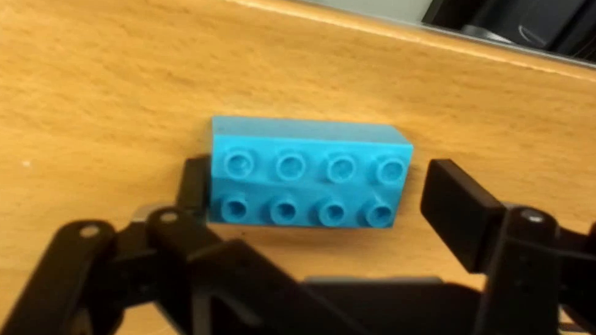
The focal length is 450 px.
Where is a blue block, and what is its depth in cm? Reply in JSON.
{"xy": [312, 181], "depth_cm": 15.5}
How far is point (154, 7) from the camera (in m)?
0.147
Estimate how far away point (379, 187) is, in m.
0.158
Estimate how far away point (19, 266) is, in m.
0.186
